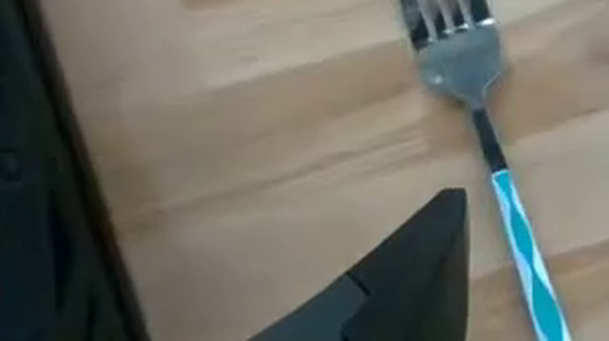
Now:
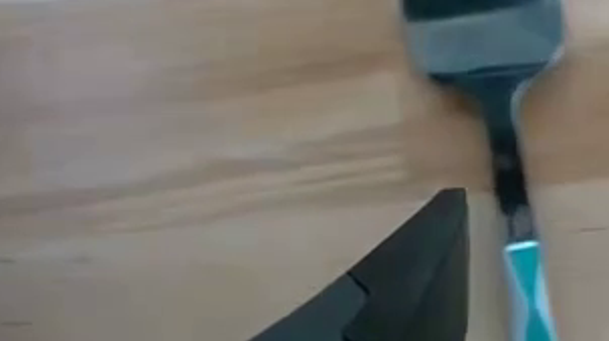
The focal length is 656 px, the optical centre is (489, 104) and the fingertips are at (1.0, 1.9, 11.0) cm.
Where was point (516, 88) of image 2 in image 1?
[482, 87]
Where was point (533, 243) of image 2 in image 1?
[506, 170]
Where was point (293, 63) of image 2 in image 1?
[362, 94]
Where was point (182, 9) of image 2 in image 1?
[303, 75]
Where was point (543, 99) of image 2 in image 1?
[499, 92]
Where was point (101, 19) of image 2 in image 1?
[263, 86]
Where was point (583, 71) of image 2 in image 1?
[519, 73]
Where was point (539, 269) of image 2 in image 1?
[512, 186]
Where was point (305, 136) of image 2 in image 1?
[374, 134]
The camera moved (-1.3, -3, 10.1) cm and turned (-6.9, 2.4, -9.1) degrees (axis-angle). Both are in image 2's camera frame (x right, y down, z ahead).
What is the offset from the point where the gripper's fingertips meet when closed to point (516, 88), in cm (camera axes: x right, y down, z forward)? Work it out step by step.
Same point in image 1: (482, 87)
Lens distortion: small
With the camera's turn undone = (482, 87) rotated by (6.9, -2.4, 9.1) degrees = (463, 4)
Parallax in y = 4 - 88 = -84 px
Pixels from centre = 4 - 104 = -100 px
Depth = (focal length × move down - pixels from centre × move ahead) / parallax = (656 × (-3) - (-100) × 10.1) / (-84) = (-1968 - (-1010)) / (-84) = -958 / (-84) = 11.4 cm
Right of the camera = (x - centre x) × depth / focal length = (516 - 489) × 11.4 / 656 = 0.5 cm
Down from the camera = (y - centre y) × depth / focal length = (88 - 104) × 11.4 / 656 = -0.3 cm
Offset = (right, down, depth) - fingertips = (0.5, -0.3, 11.4) - (1.0, 1.9, 11.0) = (-0.5, -2.2, 0.4) cm
Between the fingers? no
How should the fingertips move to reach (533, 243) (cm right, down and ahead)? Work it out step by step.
Same point in image 1: (506, 170)
Lens distortion: small
With the camera's turn undone = (506, 170) rotated by (6.9, -2.4, 9.1) degrees = (474, 91)
Parallax in y = 91 - 243 = -152 px
Pixels from centre = 91 - 104 = -13 px
Depth = (focal length × move down - pixels from centre × move ahead) / parallax = (656 × (-3) - (-13) × 10.1) / (-152) = (-1968 - (-131.3)) / (-152) = -1836.7 / (-152) = 12.1 cm
Right of the camera = (x - centre x) × depth / focal length = (533 - 489) × 12.1 / 656 = 0.8 cm
Down from the camera = (y - centre y) × depth / focal length = (243 - 104) × 12.1 / 656 = 2.6 cm
Offset = (right, down, depth) - fingertips = (0.8, 2.6, 12.1) - (1.0, 1.9, 11.0) = (-0.2, 0.7, 1.1) cm
Between the fingers? maybe
